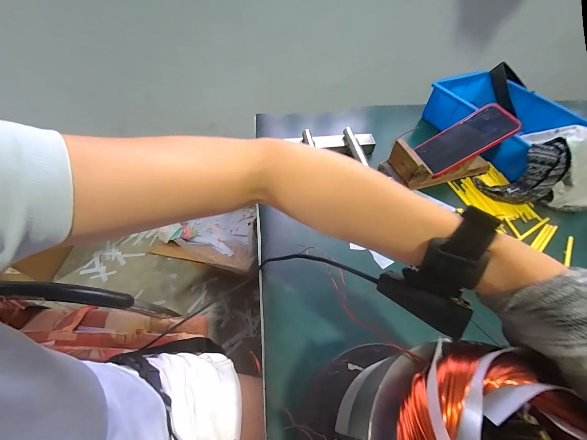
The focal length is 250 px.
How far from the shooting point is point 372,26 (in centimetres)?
103.7

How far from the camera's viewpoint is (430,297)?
0.665 ft

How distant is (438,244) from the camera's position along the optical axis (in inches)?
6.80

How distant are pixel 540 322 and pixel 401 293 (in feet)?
0.28

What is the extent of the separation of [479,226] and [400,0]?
1.11 metres

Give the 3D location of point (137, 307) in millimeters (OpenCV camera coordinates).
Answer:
(-319, 179, 519)

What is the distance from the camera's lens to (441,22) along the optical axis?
1.00 meters

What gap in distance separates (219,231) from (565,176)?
959mm

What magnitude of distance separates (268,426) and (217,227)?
31.40 inches

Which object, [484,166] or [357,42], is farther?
[357,42]

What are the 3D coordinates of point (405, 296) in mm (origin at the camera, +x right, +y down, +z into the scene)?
(94, 64, 214)

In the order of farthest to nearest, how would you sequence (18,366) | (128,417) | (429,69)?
(429,69) → (128,417) → (18,366)

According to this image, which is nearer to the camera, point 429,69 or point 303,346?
point 303,346

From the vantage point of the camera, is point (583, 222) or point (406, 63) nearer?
point (583, 222)

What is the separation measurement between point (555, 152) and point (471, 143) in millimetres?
132

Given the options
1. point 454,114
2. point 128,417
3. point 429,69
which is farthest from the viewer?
point 429,69

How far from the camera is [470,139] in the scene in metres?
0.49

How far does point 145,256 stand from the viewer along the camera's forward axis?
1148mm

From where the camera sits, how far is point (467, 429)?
13.6 centimetres

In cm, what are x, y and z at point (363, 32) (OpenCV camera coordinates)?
(29.2, -77.7, 105.9)

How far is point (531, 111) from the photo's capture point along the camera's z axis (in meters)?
0.58

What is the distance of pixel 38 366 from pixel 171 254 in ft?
2.20

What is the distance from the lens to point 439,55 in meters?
1.13
